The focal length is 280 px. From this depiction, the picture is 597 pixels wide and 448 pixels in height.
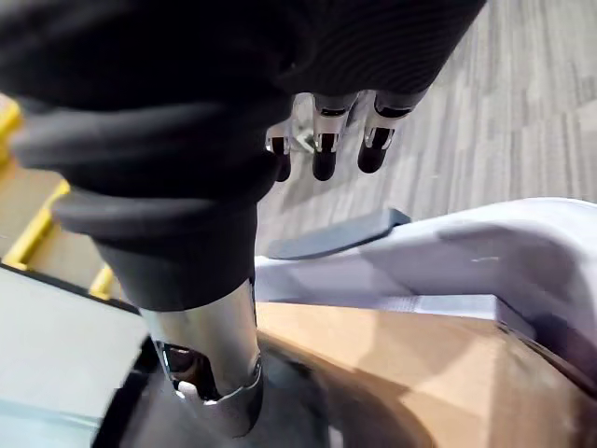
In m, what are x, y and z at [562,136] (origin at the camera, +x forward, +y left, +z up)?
(0.613, -0.591, 0.216)

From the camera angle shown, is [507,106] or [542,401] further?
[507,106]

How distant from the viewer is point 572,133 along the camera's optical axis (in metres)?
0.60

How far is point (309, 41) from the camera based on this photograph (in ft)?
0.18

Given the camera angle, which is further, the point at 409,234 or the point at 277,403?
the point at 409,234

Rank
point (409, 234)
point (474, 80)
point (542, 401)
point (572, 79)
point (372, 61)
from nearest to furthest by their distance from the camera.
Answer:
point (372, 61), point (542, 401), point (409, 234), point (572, 79), point (474, 80)

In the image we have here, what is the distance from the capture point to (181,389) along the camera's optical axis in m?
0.08

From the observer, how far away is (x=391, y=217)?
17.0cm

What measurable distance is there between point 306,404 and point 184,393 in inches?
1.82

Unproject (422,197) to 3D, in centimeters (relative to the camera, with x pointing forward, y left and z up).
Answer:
(81.7, -37.6, 11.0)

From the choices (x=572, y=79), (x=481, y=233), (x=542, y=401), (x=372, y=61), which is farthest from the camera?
(x=572, y=79)

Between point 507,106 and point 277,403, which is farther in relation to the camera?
point 507,106

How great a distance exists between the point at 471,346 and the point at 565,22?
1.10 meters

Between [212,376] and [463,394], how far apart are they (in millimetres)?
81

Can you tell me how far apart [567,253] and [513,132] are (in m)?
0.81

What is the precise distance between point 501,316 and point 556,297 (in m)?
0.02

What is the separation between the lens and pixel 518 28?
0.85 metres

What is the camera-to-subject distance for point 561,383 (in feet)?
0.35

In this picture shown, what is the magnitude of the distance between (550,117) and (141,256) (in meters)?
0.91

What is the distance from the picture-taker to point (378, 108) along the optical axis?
0.421 feet

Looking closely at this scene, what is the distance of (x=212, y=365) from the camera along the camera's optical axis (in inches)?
2.86

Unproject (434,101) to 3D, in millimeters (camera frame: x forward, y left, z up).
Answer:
(970, -488, 459)

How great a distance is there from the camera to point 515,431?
0.09m
